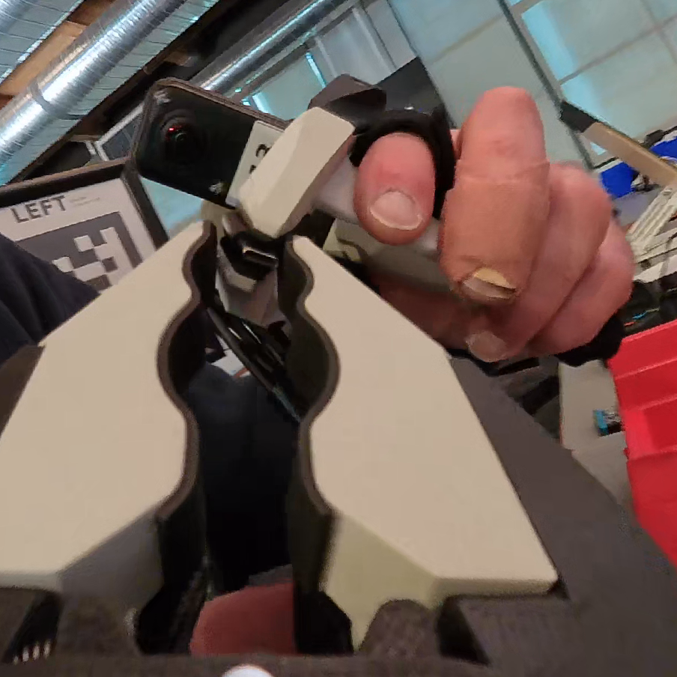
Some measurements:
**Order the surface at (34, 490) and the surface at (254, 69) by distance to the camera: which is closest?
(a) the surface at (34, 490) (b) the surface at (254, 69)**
(a) the surface at (34, 490)

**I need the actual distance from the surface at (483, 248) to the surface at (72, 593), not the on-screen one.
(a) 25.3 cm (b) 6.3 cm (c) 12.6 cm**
(c) 12.6 cm

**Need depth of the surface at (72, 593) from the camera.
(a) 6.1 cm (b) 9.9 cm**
(a) 6.1 cm

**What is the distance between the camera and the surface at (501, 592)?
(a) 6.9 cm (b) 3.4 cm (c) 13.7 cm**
(a) 6.9 cm

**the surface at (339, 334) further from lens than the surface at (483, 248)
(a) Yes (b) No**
(b) No

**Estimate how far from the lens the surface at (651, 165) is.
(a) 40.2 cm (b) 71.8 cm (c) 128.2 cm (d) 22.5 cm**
(c) 128.2 cm

